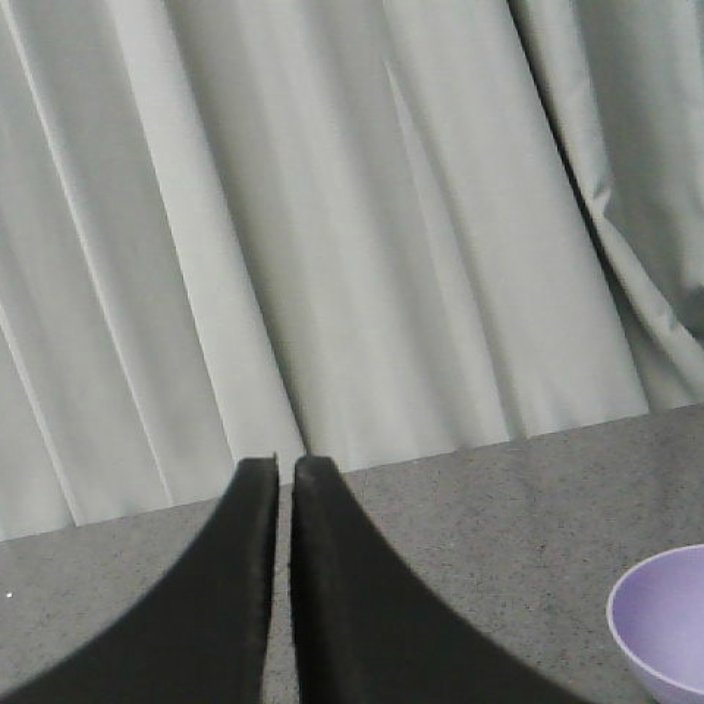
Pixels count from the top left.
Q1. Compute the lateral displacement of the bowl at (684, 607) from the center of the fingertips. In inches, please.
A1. 9.9 inches to the right

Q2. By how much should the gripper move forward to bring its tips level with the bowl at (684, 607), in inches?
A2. 10.3 inches

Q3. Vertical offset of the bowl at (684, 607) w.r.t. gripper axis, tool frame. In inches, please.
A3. 10.2 inches down

